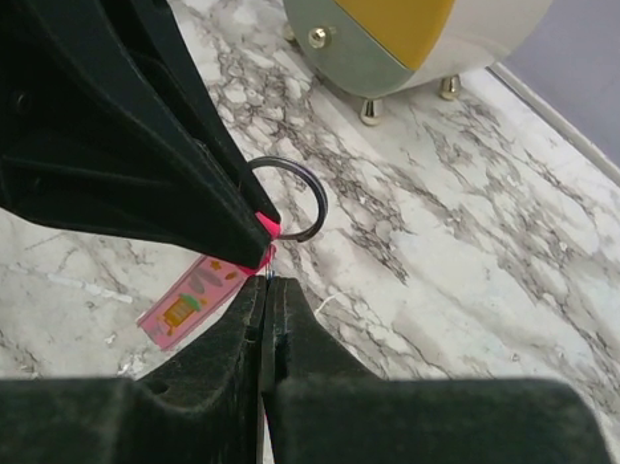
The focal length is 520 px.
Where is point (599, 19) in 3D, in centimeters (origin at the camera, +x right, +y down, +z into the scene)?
(33.0, -24.3, 59.5)

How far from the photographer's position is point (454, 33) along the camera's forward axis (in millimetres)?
446

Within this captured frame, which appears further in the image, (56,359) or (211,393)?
(56,359)

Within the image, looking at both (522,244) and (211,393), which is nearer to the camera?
(211,393)

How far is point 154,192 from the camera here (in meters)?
0.15

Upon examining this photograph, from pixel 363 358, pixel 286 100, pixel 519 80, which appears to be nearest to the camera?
pixel 363 358

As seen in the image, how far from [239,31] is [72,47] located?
52.7cm

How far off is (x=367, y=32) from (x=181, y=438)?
49.1 cm

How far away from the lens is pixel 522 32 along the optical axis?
0.53m

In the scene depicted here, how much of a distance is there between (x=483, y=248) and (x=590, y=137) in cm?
27.7

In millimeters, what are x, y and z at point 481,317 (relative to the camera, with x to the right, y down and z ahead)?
(142, 71, 438)

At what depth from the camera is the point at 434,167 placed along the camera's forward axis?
53.8 cm

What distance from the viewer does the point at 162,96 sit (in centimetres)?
14.2

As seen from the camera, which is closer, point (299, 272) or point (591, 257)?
point (299, 272)

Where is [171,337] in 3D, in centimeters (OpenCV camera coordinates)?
(-5.6, 4.2, 21.0)

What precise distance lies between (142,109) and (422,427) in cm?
11.7

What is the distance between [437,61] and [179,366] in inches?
17.55

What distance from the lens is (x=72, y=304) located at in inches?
14.10

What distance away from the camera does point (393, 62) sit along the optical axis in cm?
47.2

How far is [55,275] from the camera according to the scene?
0.37m

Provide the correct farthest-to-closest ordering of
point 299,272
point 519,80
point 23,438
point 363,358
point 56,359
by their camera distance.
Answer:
point 519,80
point 299,272
point 363,358
point 56,359
point 23,438

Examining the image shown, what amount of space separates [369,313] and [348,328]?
0.02 meters

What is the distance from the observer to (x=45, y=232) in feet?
1.26
